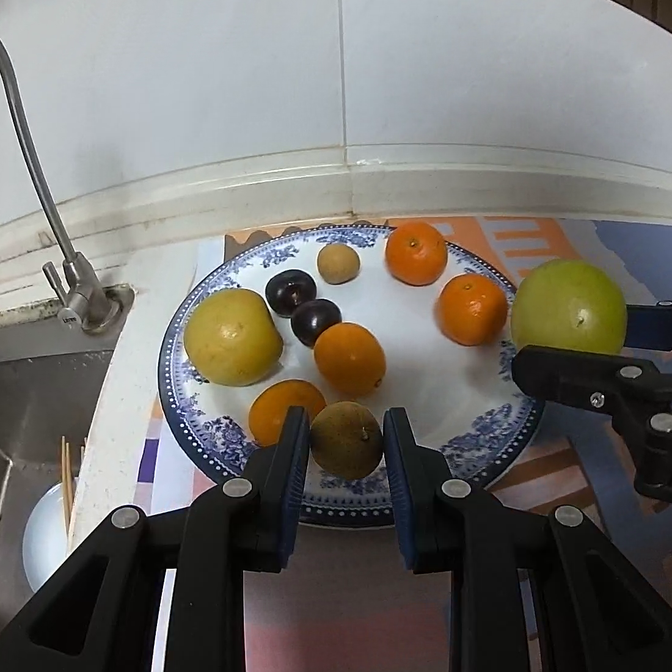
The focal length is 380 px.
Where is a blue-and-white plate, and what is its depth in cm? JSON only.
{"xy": [204, 427], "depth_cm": 16.3}
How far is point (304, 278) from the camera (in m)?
0.222
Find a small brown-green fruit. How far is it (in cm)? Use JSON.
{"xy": [347, 441], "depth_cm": 11.6}
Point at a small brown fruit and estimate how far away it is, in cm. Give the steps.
Position in the image: (338, 264)
Edges: (317, 264), (360, 264)
Size in the image = 360 - 317 = 43 px
True size ≈ 2.9 cm
Distance = focal length * true size / size in the image = 380 * 2.9 / 43 = 25.6 cm
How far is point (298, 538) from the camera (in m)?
0.137
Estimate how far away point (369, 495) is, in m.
0.140
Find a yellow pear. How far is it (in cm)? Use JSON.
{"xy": [233, 337], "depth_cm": 16.6}
